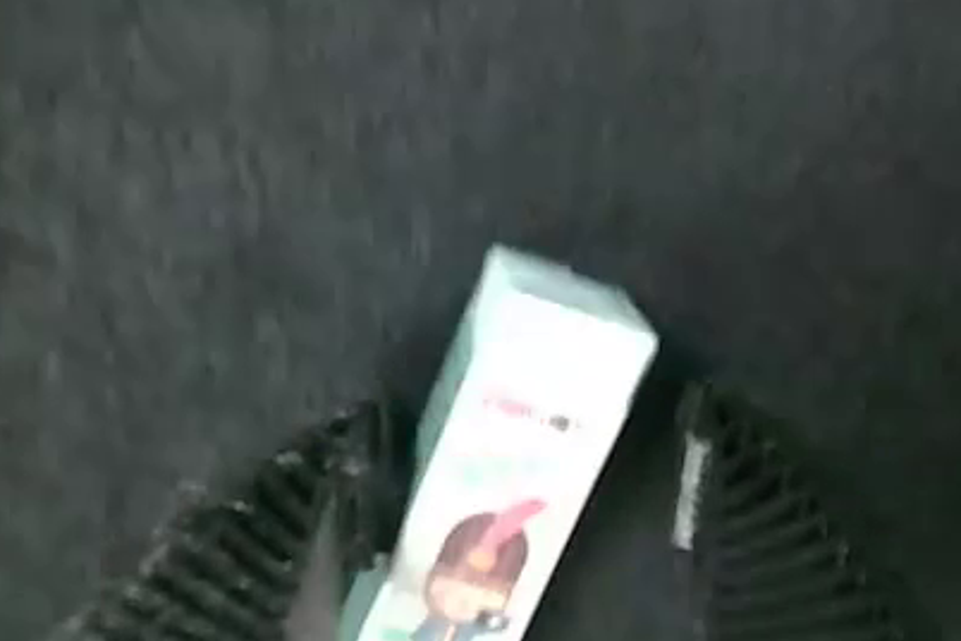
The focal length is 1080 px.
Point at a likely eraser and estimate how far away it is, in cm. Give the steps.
Position in the image: (555, 350)
Opposite edges: (411, 507), (552, 565)
Span in pixels = √((552 - 411)² + (565 - 507)²) = 152 px
Real span ≈ 1.6 cm
Distance from the camera = focal length · real span / span in pixels = 1080 · 1.6 / 152 = 11.4 cm
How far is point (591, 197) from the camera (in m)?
0.112
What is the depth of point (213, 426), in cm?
12.4
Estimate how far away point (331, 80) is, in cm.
11.0
